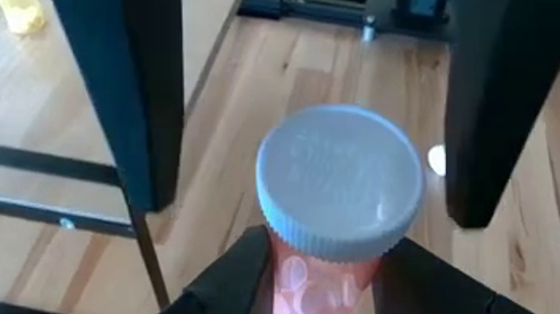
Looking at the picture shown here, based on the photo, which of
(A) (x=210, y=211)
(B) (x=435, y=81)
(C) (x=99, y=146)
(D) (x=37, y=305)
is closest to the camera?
(C) (x=99, y=146)

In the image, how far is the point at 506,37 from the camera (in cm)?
6.7

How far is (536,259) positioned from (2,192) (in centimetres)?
37.9

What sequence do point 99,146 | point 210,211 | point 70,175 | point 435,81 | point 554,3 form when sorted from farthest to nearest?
point 435,81, point 210,211, point 99,146, point 70,175, point 554,3

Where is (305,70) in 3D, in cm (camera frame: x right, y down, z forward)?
(2.7, -9.3, 55.3)

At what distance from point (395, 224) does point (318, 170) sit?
0.048ft

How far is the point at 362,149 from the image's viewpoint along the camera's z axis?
83 millimetres

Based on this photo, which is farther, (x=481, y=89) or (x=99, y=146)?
(x=99, y=146)

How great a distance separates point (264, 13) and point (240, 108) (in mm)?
165

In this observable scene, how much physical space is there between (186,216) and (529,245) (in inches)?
11.04

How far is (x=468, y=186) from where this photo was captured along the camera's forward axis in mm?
80

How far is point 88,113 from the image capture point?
0.955 ft

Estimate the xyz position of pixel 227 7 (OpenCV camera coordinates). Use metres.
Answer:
(-0.037, -0.106, 0.366)

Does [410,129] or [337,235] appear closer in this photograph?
[337,235]

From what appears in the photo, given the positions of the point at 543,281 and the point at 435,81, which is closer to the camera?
the point at 543,281

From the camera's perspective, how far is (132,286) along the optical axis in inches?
15.00

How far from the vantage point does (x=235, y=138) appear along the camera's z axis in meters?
0.485

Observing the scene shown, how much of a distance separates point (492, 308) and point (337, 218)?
25 mm

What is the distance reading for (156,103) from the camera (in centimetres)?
7.9

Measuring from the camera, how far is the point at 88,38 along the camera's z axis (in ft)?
0.230

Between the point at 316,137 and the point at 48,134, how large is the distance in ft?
0.776

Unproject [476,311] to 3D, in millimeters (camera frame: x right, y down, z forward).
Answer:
(27, 21, 69)

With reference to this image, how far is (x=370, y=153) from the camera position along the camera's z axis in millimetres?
83
